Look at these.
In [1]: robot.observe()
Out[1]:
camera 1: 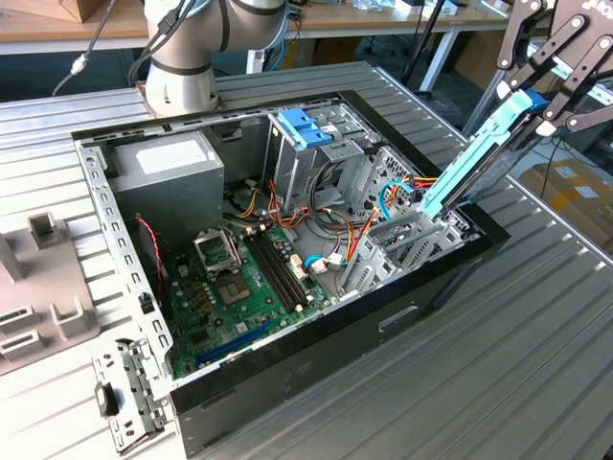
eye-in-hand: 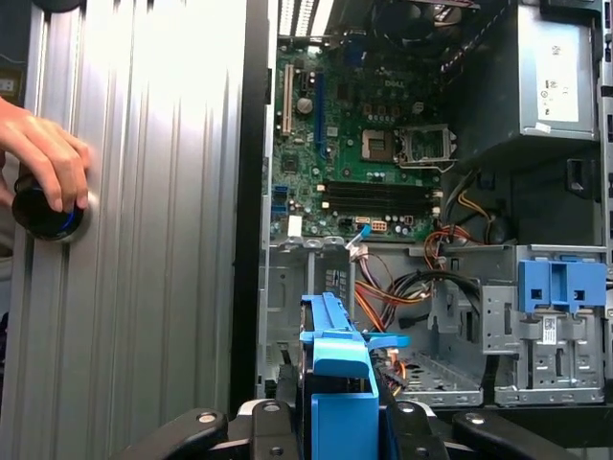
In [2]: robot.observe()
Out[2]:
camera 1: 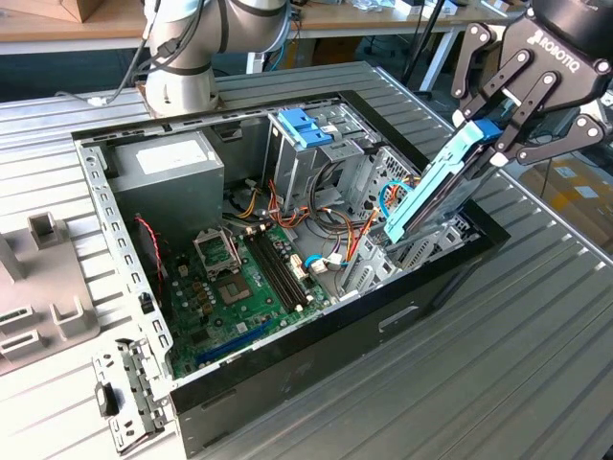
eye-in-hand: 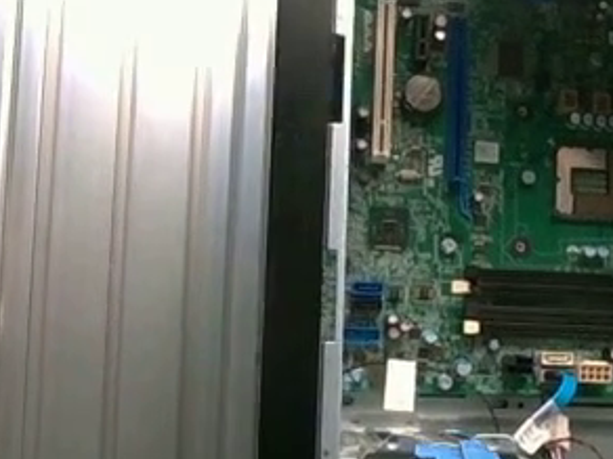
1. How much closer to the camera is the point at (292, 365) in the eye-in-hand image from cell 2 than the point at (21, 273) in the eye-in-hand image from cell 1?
162 millimeters.
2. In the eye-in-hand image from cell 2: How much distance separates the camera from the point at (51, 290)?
457 millimeters.
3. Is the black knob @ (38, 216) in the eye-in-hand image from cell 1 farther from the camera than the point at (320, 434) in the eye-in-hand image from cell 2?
Yes.
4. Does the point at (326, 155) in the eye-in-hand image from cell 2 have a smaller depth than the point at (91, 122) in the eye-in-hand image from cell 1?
Yes.
